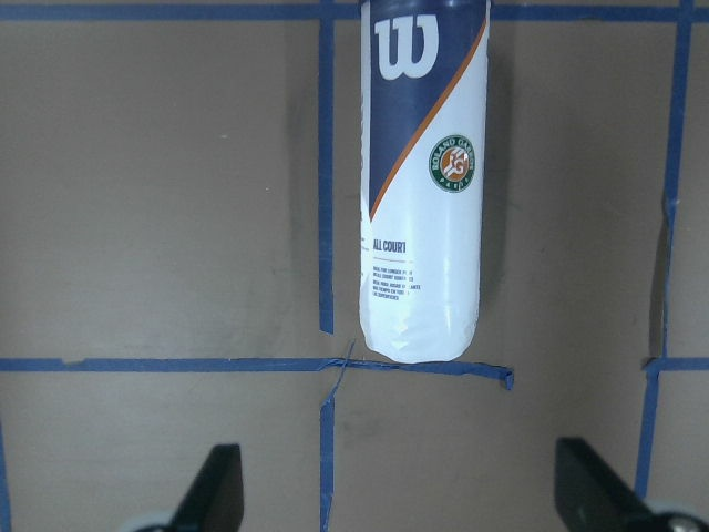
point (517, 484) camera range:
38.6 cm
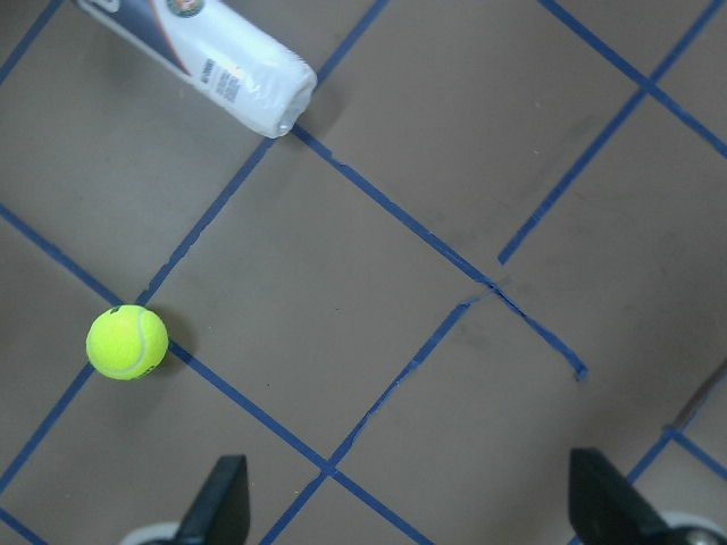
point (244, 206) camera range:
50.3 cm
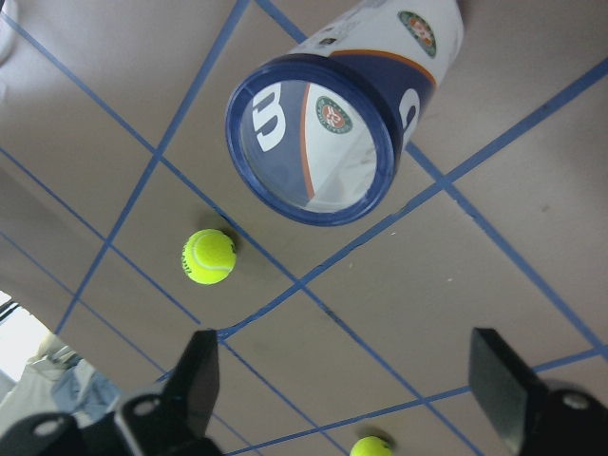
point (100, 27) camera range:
45.8 cm
